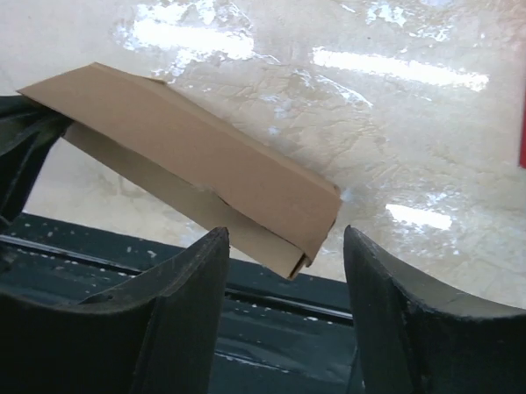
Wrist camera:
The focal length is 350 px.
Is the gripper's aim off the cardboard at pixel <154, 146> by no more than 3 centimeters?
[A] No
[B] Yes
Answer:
[A]
